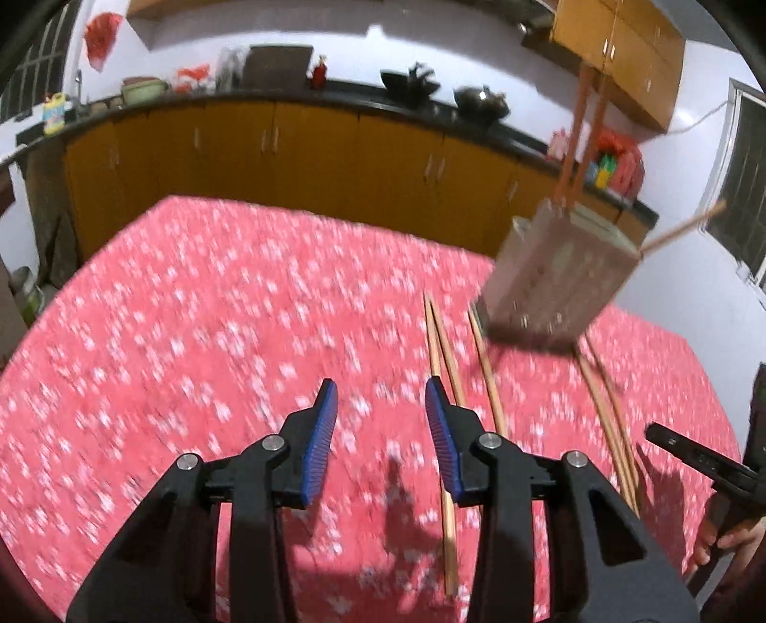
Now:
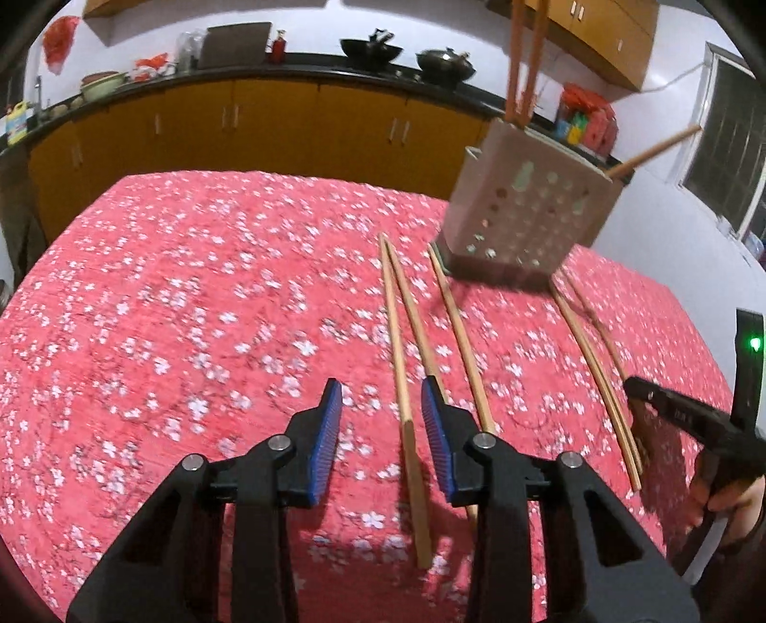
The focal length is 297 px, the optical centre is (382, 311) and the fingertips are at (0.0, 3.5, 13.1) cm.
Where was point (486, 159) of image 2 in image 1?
[532, 241]
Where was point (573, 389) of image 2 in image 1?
[586, 448]
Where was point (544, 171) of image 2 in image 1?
[581, 250]
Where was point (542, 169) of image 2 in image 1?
[580, 249]
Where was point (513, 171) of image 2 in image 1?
[555, 252]
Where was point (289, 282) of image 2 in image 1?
[344, 339]
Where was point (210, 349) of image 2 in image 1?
[270, 398]
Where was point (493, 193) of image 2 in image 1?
[534, 271]
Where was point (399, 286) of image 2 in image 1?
[442, 349]
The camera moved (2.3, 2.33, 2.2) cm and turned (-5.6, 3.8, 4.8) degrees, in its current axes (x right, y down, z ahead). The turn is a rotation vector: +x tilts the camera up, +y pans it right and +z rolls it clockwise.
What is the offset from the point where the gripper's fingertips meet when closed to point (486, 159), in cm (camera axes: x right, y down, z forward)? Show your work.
In image 1: (532, 241)
Lens distortion: too large to triangulate
Depth by eye ~ 18.6 cm
Right of the camera ~ 7.6 cm
Down from the camera ~ -11.0 cm
From the fingertips = (right, down, depth) - fingertips = (7.6, -11.0, 18.6) - (0.0, 3.5, 13.1) = (7.6, -14.5, 5.5) cm
Between the fingers? no
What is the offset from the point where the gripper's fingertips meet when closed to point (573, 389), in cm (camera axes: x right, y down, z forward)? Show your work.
In image 1: (586, 448)
Lens distortion: too large to triangulate
Depth by eye ~ 19.5 cm
Right of the camera ~ 15.3 cm
Down from the camera ~ 6.3 cm
From the fingertips = (right, down, depth) - fingertips = (15.3, 6.3, 19.5) - (0.0, 3.5, 13.1) = (15.3, 2.8, 6.4) cm
Between the fingers? no
